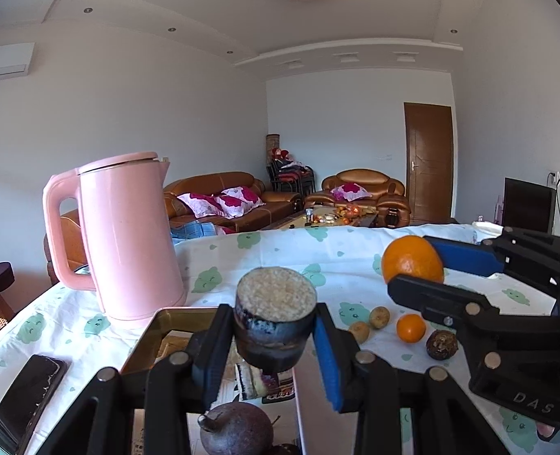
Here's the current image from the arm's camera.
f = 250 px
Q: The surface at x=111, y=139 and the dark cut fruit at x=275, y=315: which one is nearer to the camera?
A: dark cut fruit at x=275, y=315
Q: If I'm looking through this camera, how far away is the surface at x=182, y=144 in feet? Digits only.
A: 9.4
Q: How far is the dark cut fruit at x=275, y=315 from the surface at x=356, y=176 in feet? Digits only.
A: 13.2
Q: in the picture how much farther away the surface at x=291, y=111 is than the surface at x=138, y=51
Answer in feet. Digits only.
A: 7.9
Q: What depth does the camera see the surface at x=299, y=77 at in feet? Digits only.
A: 13.7
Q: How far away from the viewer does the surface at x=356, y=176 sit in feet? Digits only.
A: 12.5
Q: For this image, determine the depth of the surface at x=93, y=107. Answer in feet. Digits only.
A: 5.7
